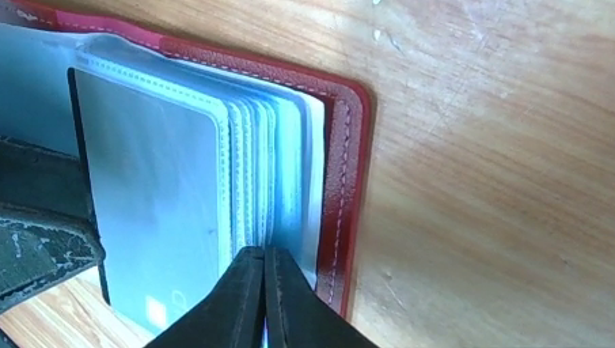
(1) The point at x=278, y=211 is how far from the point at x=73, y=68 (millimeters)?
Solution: 67 millimeters
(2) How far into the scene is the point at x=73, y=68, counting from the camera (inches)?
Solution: 6.0 inches
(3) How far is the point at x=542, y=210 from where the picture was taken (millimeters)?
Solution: 110 millimeters
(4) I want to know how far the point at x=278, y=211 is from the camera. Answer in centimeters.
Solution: 14.2 centimeters
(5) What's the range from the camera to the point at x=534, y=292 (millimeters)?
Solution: 118 millimeters
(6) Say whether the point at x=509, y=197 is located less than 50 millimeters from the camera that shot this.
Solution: no
